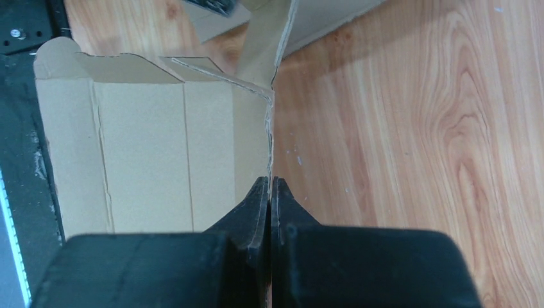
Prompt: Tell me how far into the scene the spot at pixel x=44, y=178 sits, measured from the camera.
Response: 30.1 centimetres

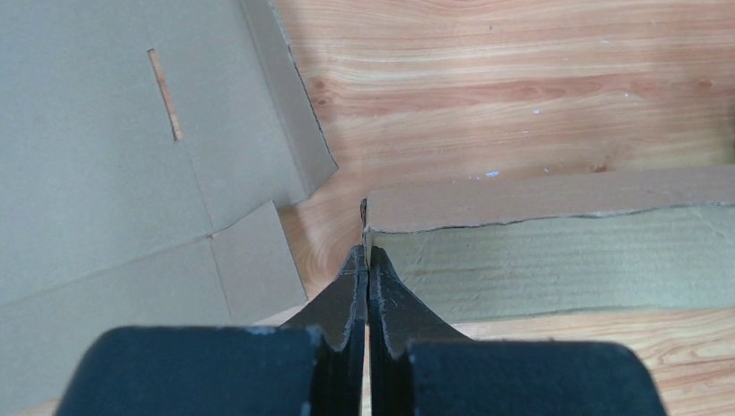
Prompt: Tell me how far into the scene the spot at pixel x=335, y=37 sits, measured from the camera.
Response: 25.2 centimetres

